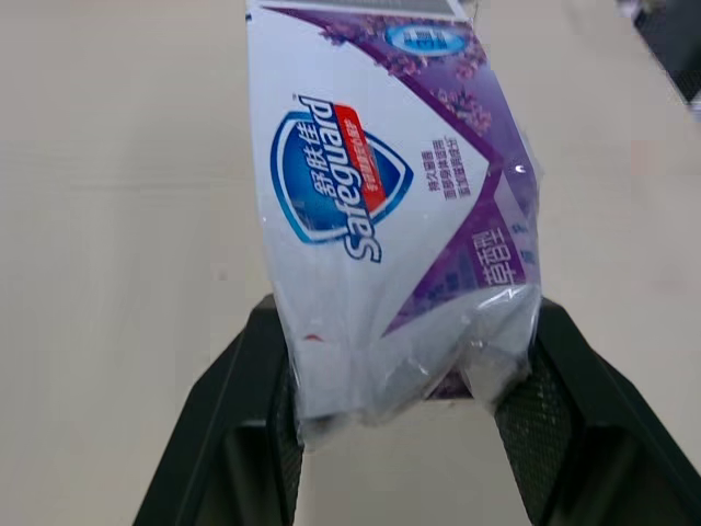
> What's the range from the camera to the spot at (421, 395)? (in centimetres) A rough figure will do.
~7 cm
> What's the range from the camera to the spot at (257, 387)? (in centimetres) A rough figure will do.
~6 cm
> What's the range from the camera to the empty purple-and-white soap pack @ (383, 197)? (in centimetres) A rough figure will do.
~8 cm
> What's the range from the camera to the spot at (495, 87)? (in centimetres) A rough figure will do.
~10 cm
> What's the range from the camera to the spot at (441, 356)? (in centimetres) A rough figure will do.
~7 cm
